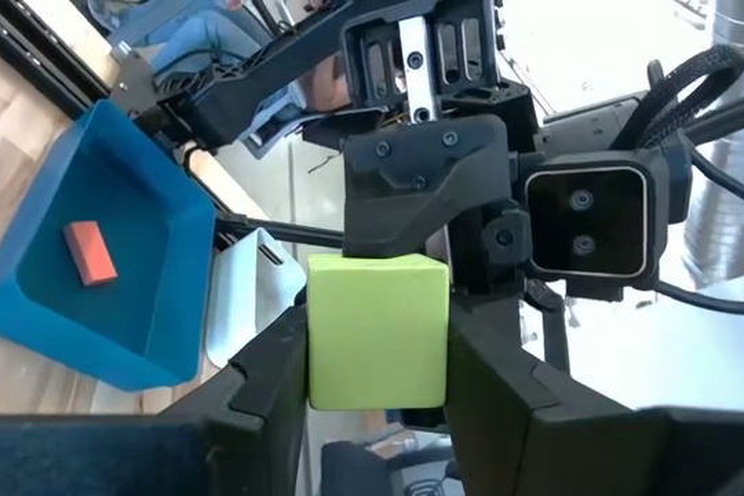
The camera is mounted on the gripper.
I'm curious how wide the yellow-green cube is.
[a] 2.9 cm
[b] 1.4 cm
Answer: [a] 2.9 cm
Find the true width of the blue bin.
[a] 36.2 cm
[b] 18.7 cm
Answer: [b] 18.7 cm
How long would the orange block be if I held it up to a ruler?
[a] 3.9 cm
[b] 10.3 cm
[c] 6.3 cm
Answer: [c] 6.3 cm
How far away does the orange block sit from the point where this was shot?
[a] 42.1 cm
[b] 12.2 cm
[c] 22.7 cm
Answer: [a] 42.1 cm
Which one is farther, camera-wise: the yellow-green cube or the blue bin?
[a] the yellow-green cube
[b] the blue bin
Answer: [b] the blue bin
